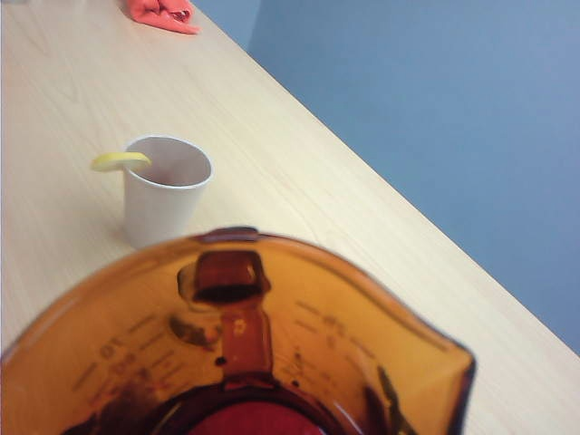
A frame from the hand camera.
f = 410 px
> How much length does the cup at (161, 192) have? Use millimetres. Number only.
95
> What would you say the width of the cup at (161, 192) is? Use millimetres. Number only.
64
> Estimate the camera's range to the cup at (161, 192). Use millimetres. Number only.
334
